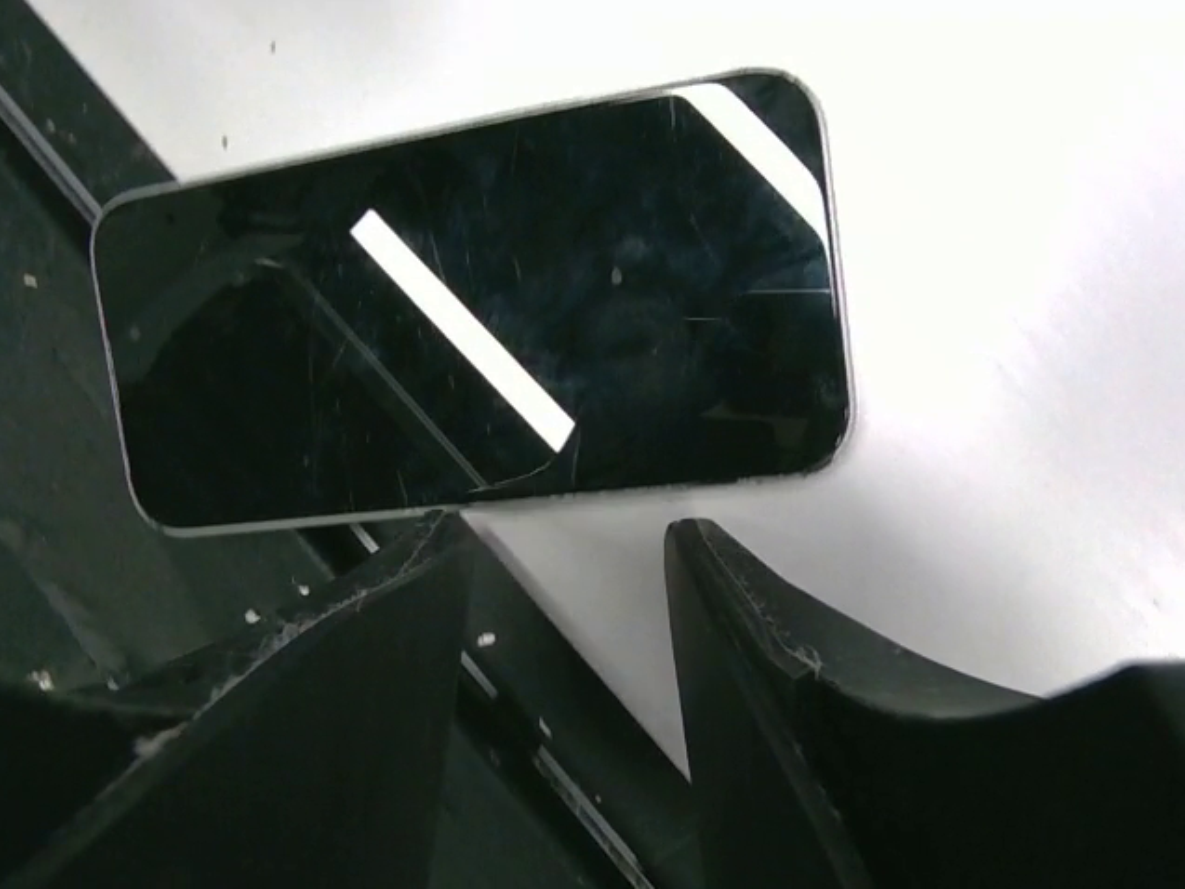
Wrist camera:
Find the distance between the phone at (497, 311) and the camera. It's 15.3 centimetres away.
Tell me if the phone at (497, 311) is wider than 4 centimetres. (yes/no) yes
